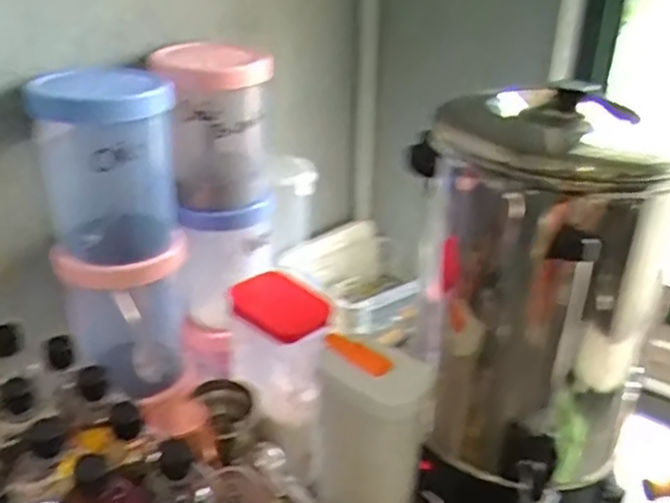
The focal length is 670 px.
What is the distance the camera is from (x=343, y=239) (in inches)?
49.26

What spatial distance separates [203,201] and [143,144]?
0.171 m

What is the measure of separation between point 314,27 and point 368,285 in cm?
45.9

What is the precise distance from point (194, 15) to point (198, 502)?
0.596m

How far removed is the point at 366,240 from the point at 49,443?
0.771m

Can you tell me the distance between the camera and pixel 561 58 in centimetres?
106.1

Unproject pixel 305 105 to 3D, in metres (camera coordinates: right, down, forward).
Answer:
(-0.054, -0.263, 1.206)

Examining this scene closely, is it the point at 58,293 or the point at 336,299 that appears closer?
the point at 58,293

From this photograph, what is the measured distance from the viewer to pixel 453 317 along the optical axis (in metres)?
0.776

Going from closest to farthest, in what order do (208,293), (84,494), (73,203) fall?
(84,494), (73,203), (208,293)

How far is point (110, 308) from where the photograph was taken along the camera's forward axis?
0.772 m

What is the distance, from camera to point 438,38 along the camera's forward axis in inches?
45.64

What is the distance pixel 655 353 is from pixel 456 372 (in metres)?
0.435

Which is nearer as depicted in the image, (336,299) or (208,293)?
(208,293)

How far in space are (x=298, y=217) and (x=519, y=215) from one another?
366 millimetres

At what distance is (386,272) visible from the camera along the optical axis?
1.290 m

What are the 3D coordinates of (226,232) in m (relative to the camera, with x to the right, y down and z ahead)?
(-0.132, -0.024, 0.820)

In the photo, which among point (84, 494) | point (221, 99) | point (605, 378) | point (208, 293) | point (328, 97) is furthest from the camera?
point (328, 97)

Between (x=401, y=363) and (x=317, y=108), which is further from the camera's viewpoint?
(x=317, y=108)

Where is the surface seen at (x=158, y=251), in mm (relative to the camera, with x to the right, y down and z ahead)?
(-195, 1, 744)

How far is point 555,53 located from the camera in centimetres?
107.3

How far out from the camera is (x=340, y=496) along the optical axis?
32.58 inches

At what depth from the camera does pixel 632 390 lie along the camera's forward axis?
1.063m
